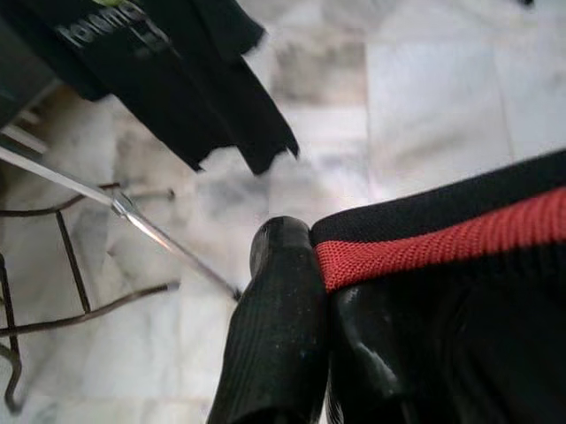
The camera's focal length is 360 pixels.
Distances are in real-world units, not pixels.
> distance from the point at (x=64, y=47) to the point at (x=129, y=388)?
81 cm.
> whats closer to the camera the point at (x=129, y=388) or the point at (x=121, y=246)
The point at (x=129, y=388).
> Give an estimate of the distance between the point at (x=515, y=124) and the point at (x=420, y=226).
96 cm.
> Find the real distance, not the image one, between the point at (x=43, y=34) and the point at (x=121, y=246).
67 cm.
